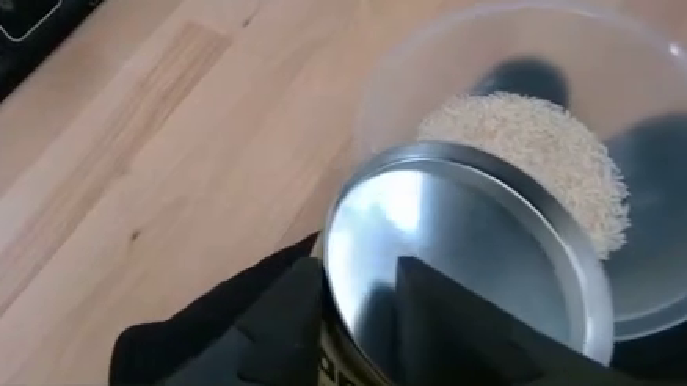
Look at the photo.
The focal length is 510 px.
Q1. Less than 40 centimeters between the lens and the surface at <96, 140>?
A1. yes

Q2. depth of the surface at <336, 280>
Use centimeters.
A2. Maybe 9.9 centimeters.

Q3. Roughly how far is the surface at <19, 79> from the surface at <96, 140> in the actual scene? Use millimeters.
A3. About 72 millimeters apart.

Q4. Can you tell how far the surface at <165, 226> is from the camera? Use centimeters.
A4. That's 25.8 centimeters.

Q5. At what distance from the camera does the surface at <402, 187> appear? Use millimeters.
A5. Depth: 116 millimeters.

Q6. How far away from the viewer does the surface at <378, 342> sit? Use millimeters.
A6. The camera is 97 millimeters from the surface at <378, 342>.

